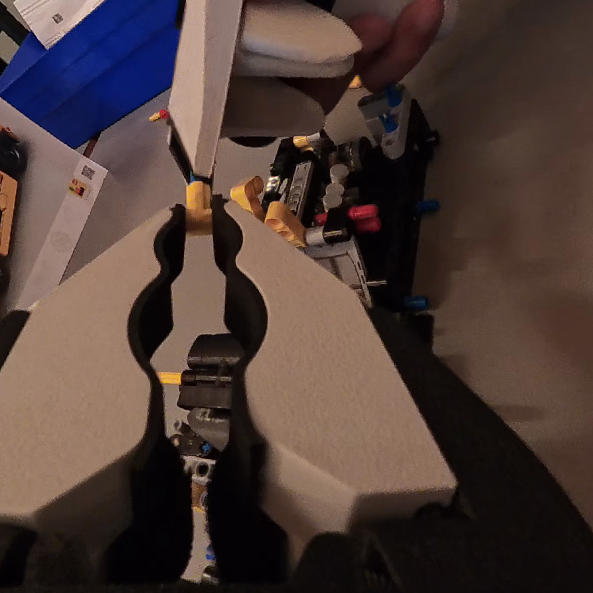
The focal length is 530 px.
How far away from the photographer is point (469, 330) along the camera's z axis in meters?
0.209

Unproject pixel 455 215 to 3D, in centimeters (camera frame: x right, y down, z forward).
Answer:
(6.3, -3.5, 23.8)

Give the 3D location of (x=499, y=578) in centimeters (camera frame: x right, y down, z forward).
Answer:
(2.0, 3.0, 6.5)

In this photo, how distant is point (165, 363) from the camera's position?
11.53 inches

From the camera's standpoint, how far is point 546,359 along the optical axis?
0.190m

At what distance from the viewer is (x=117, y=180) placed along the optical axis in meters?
0.460

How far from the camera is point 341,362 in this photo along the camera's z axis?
0.290 ft

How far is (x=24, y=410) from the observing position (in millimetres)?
72

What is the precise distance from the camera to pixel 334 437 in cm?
7.6

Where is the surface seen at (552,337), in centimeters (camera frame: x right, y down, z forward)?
(7.9, 1.2, 19.2)

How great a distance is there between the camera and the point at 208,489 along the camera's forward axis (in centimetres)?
19.0

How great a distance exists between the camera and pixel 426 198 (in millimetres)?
252
